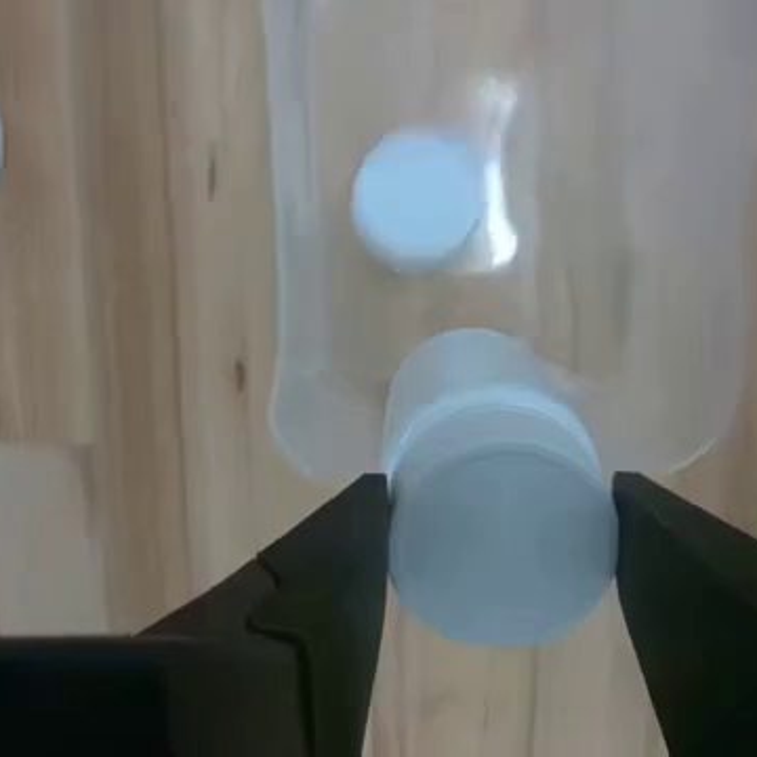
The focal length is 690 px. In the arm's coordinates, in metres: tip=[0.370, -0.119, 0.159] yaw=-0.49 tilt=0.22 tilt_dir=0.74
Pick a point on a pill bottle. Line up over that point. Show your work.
Pill bottle: at (495, 501)
Where the gripper would land: (501, 498)
Error right in the image ≈ -0.002 m
Error up in the image ≈ 0.001 m
Image right, in the arm's axes = (cos(yaw), sin(yaw)) = (cos(-0.49), sin(-0.49)) = (0.882, -0.471)
Image up, in the arm's axes = (-sin(yaw), cos(yaw)) = (0.471, 0.882)
Move = error right · image right + error up · image up = -0.002 · (0.882, -0.471) + 0.001 · (0.471, 0.882) = (-0.001, 0.002) m
Goal = tip + move = (0.370, -0.119) + (-0.001, 0.002) = (0.369, -0.117) m
Distance to move = √((-0.001)² + 0.002²) = 0.002 m
Lined up to begin with (within 0.02 m)? 0.002 < 0.02, so yes
